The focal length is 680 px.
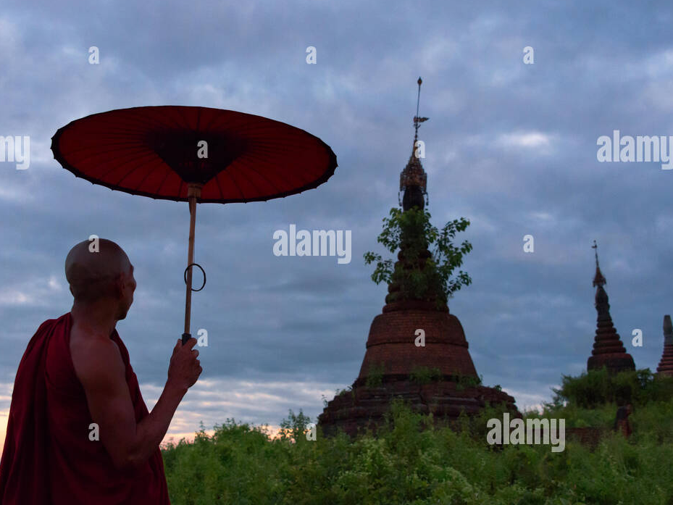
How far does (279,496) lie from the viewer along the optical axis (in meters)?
7.23

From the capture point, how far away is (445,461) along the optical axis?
9.45m

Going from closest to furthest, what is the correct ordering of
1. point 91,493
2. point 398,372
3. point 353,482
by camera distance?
point 91,493 → point 353,482 → point 398,372

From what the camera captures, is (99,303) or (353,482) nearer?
(99,303)

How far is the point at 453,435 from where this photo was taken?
11222 mm

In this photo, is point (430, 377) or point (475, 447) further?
point (430, 377)

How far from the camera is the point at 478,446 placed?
1203cm

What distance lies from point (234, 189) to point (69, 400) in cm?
194

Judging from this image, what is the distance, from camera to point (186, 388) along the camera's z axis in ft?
10.3

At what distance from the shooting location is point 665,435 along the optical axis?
16139mm

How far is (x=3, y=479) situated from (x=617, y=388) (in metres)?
24.9

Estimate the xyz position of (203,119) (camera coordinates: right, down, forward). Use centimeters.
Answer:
(-73, -73, 376)

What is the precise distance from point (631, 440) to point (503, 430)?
3765mm

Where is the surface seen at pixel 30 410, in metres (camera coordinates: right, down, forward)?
(-1.39, 0.72, 3.04)

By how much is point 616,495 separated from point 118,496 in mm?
6979

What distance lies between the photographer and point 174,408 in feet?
9.84

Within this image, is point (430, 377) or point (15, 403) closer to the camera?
point (15, 403)

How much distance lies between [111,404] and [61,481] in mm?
490

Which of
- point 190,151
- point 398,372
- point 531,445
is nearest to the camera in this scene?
point 190,151

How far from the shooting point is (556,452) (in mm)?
10192

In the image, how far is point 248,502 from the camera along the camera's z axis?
721cm

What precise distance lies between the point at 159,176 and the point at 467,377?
12.4 metres

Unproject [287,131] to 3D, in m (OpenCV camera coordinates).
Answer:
(-0.28, -0.68, 3.88)
